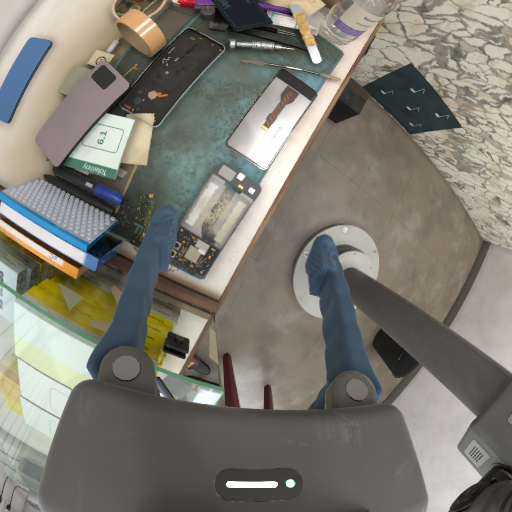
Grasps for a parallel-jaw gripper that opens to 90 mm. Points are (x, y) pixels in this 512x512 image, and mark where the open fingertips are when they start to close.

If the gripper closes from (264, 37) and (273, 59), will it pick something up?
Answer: Yes

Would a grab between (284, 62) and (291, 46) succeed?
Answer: No

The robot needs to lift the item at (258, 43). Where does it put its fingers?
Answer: [[257, 39], [258, 56]]

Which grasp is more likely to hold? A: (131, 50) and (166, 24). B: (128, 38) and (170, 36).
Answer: A

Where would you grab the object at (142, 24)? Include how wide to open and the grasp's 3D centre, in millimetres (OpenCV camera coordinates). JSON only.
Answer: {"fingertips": [[121, 48], [159, 15]], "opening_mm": 71, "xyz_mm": [-154, -301, 202]}

